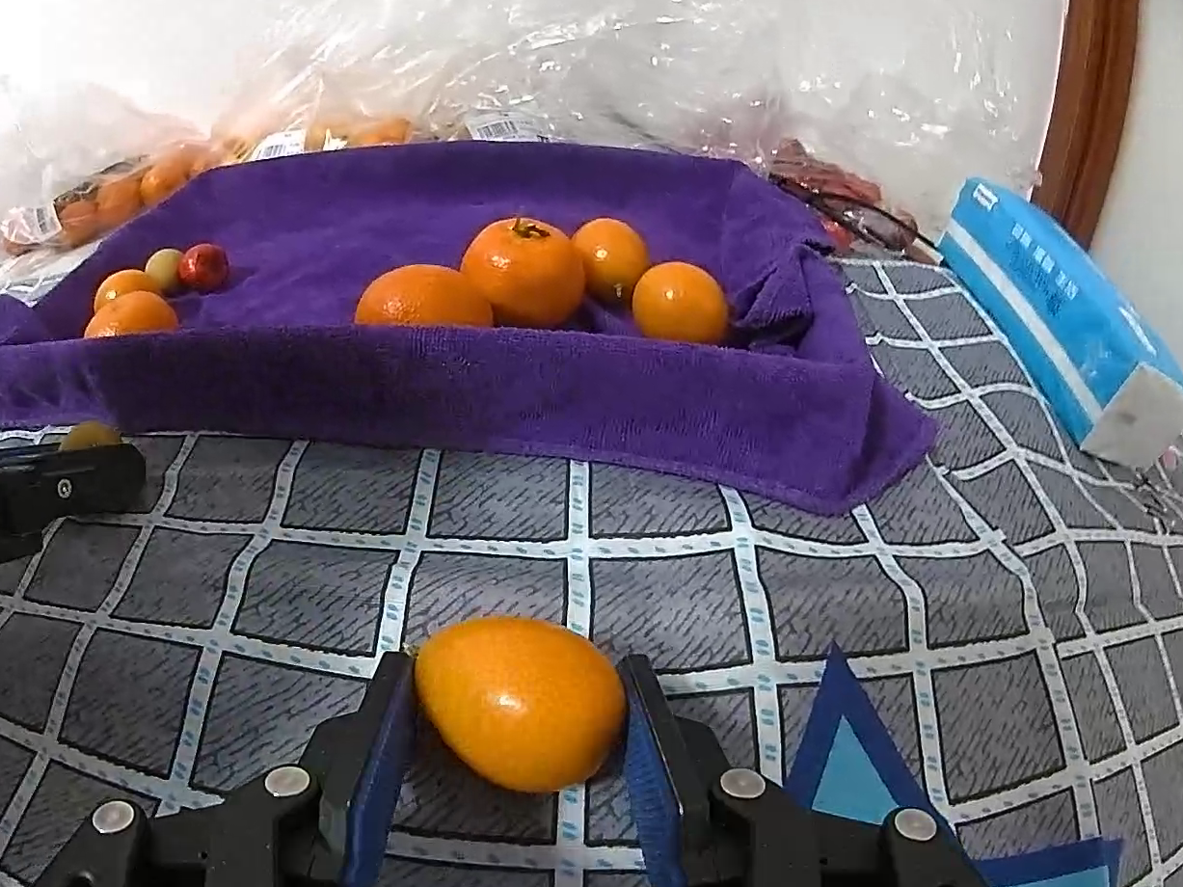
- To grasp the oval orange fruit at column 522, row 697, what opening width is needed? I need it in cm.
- 3.7 centimetres wide.
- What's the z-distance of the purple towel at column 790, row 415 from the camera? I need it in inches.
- About 5.7 inches from the camera.
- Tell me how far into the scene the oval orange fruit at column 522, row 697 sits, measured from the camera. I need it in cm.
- Roughly 9.8 centimetres.
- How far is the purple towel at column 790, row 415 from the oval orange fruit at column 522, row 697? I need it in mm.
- About 104 millimetres apart.
